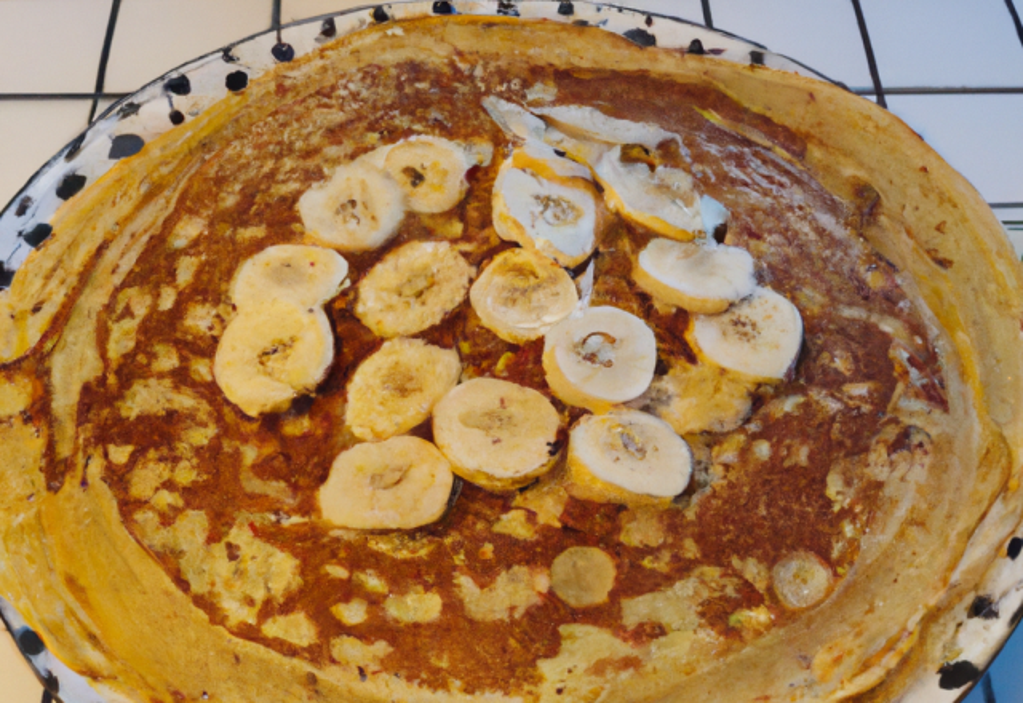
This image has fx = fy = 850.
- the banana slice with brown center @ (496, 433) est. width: 3.0cm
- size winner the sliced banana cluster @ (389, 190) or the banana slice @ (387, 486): the sliced banana cluster
